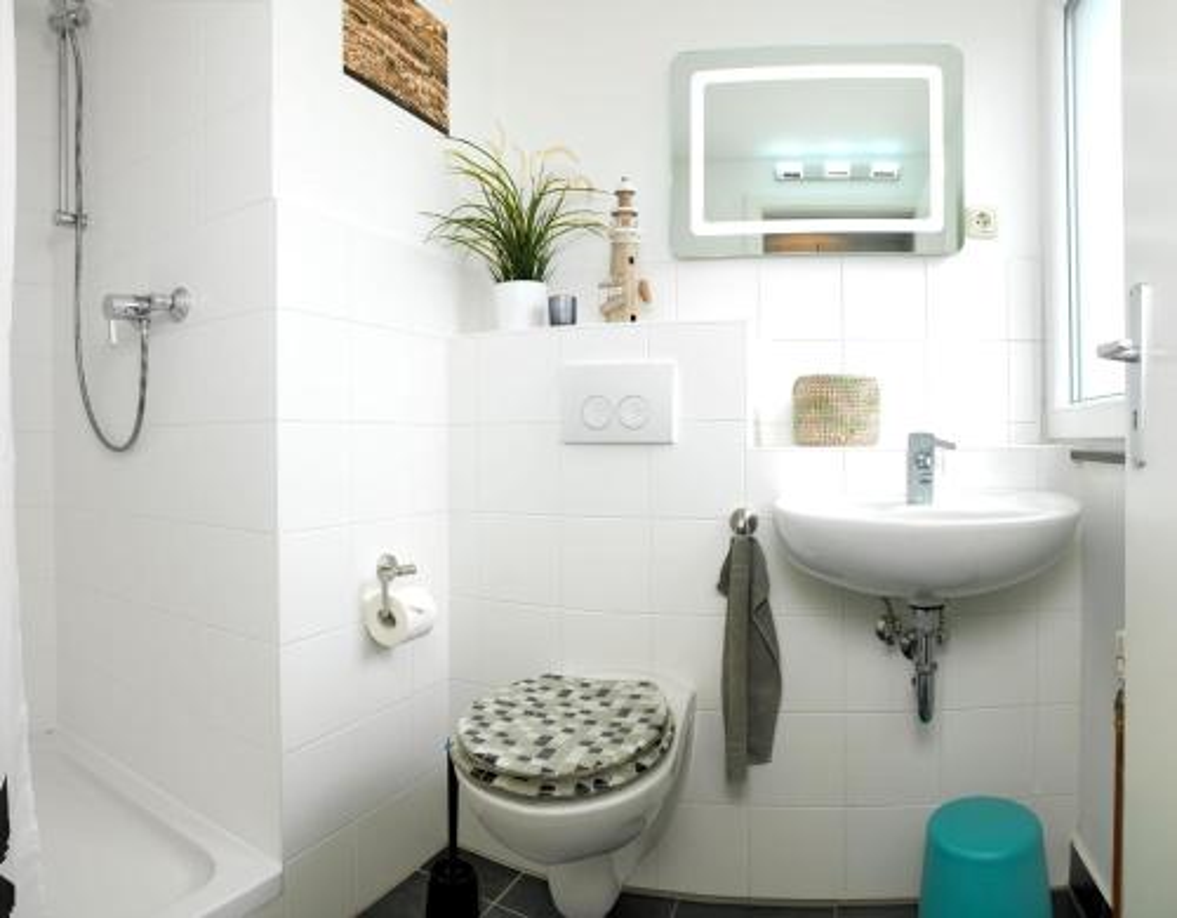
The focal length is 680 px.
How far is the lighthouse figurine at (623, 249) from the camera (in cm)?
156.3
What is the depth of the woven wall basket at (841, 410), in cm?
147.2
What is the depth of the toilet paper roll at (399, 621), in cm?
132.0
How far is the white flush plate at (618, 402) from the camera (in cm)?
140.0
